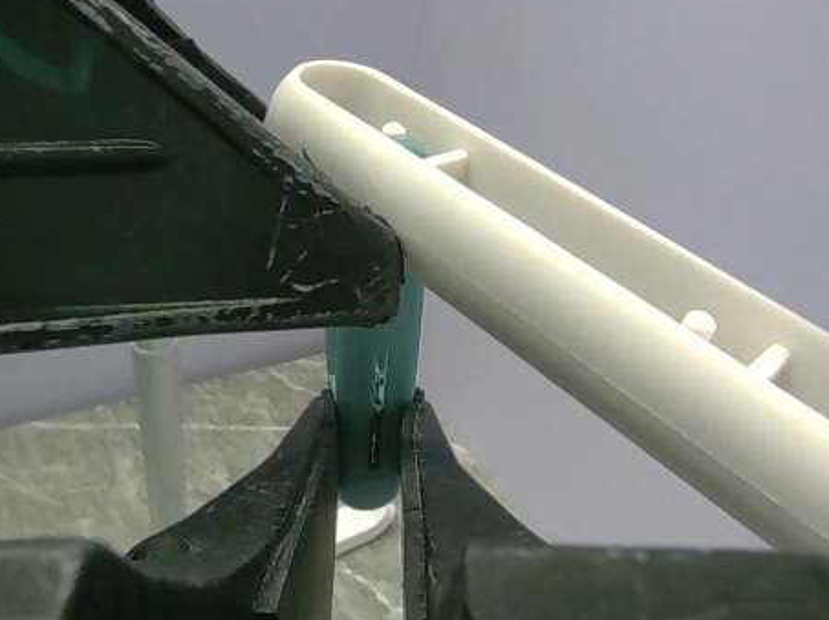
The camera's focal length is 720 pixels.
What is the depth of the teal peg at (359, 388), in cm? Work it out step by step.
Physical size ≈ 1.5 cm
Opposite edges: (330, 385), (412, 394)
Apparent size = √((412 − 330)² + (394 − 385)²) = 82 px
Distance = focal length × physical size / apparent size = 720 × 1.5 / 82 = 13.2 cm
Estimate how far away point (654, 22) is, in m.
0.449
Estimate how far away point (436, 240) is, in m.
0.097
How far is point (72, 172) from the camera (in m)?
0.092
